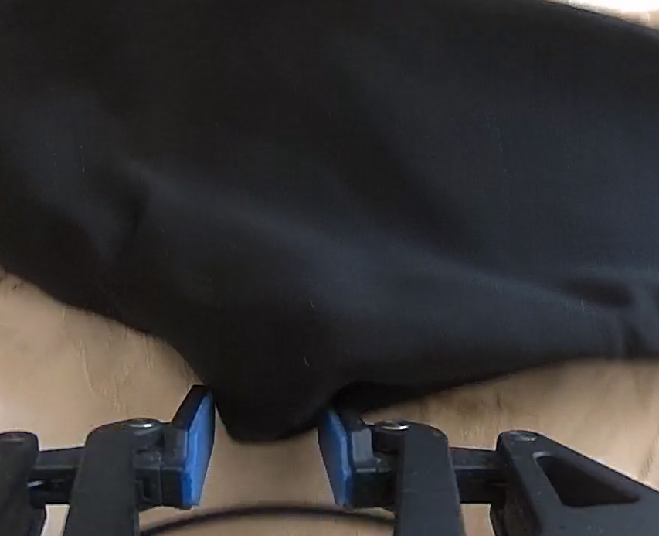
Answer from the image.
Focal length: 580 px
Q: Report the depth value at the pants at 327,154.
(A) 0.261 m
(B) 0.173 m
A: (B) 0.173 m
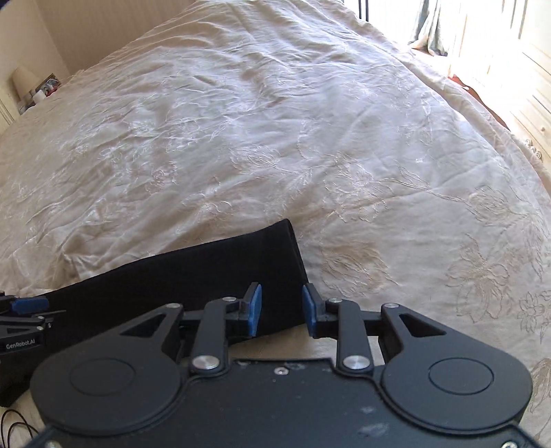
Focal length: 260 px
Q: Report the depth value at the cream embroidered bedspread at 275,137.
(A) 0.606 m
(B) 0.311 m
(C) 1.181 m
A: (B) 0.311 m
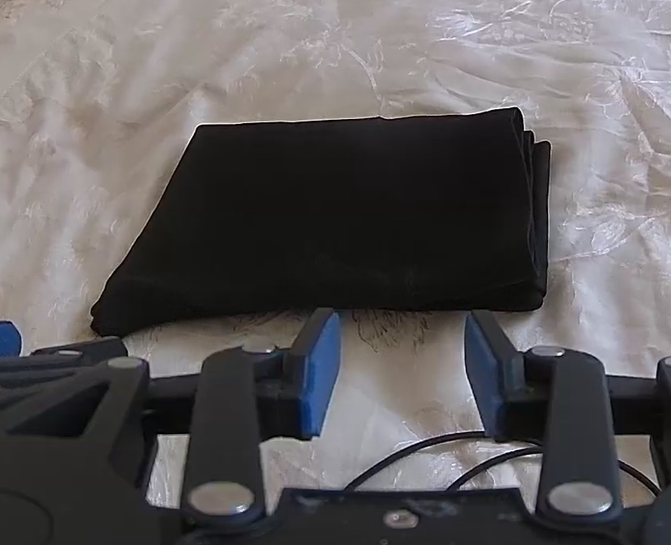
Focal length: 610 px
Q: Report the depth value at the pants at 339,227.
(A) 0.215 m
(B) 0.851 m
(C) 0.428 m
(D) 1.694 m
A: (C) 0.428 m
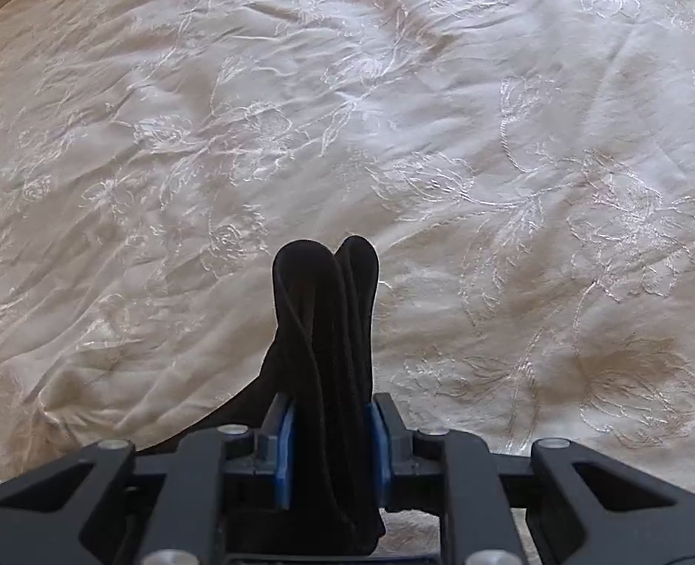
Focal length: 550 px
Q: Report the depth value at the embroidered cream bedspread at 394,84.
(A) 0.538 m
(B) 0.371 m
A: (B) 0.371 m
